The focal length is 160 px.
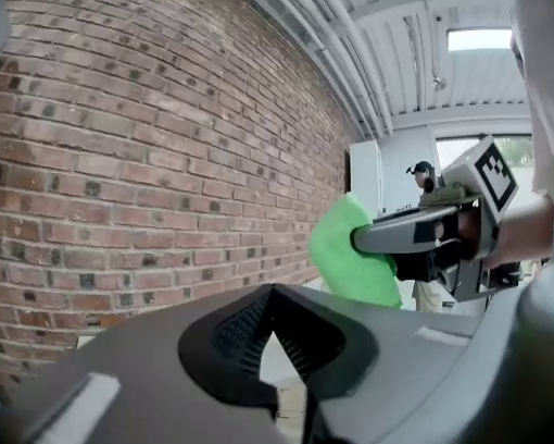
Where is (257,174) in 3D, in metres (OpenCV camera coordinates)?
(-0.083, -0.205, 0.690)

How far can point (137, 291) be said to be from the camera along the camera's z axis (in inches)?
14.56

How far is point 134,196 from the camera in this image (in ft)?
1.16

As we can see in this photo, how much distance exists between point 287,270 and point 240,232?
0.39 m

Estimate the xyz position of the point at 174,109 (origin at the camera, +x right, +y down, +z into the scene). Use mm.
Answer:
(-327, -350, 395)

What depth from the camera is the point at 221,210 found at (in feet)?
1.86

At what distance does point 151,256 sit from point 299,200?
76.5cm

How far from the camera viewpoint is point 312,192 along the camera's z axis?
1.06m

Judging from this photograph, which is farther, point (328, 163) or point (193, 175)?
point (328, 163)

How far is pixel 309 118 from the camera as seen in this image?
101.3 centimetres

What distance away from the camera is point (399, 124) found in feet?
7.16

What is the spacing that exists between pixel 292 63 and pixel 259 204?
1.07 metres

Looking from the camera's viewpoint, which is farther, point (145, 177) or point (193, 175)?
point (193, 175)

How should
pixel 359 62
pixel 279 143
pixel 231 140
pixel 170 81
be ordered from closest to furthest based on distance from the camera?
1. pixel 170 81
2. pixel 231 140
3. pixel 279 143
4. pixel 359 62

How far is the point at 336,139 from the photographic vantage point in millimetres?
1406

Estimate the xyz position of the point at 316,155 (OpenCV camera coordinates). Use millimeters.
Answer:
(287, -475, 1096)

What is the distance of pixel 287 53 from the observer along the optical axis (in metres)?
0.81

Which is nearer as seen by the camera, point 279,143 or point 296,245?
point 279,143

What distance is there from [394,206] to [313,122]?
6.865ft

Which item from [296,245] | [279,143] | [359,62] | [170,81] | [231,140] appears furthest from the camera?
[359,62]

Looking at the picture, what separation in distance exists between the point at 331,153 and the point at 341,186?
1.128 feet

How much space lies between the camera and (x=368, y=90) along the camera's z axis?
1.55 meters

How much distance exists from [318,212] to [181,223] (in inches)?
35.41
